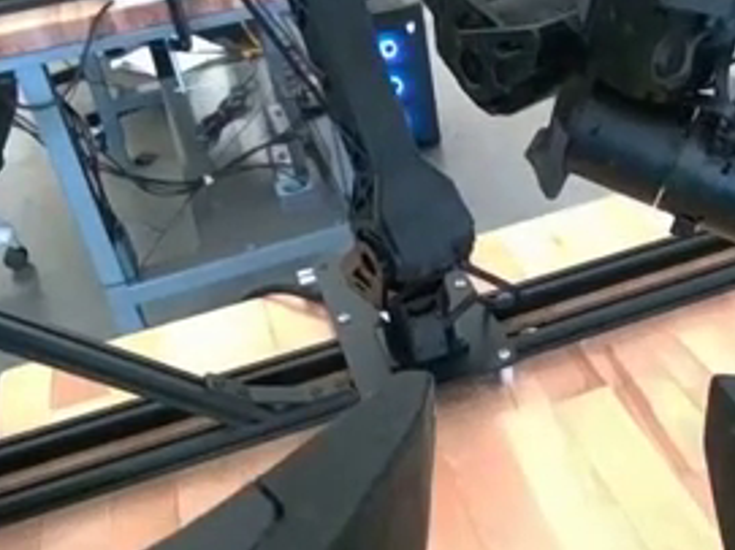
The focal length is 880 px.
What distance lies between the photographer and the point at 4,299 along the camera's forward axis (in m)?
2.45

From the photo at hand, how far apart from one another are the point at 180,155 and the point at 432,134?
2.536 ft

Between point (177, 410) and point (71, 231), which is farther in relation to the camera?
point (71, 231)

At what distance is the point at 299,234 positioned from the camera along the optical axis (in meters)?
2.18

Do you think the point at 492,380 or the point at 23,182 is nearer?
the point at 492,380

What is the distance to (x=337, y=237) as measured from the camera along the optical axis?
84.79 inches

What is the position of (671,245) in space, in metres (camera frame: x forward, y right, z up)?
(0.770, 0.275, 0.027)

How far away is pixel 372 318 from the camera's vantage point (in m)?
0.73

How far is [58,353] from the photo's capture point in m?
0.61

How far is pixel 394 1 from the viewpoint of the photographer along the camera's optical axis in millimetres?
2600

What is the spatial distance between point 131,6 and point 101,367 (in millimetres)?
1271

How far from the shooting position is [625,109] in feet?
1.25

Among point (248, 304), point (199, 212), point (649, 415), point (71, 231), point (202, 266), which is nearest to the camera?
point (649, 415)

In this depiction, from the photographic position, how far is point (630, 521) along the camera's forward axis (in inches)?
22.14

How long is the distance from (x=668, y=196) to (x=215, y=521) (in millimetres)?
352

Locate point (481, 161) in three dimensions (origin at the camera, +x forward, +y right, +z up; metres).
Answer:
(2.757, 0.364, 0.359)

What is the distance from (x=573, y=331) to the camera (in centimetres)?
71.5

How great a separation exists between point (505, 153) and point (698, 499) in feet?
7.46

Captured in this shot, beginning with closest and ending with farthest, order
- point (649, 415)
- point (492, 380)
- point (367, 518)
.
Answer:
1. point (367, 518)
2. point (649, 415)
3. point (492, 380)

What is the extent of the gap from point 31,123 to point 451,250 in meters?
1.49

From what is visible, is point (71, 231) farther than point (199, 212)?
Yes

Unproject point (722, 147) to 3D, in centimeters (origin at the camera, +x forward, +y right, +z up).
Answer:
(36.6, 15.5, 5.6)

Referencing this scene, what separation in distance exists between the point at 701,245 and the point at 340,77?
37.8cm
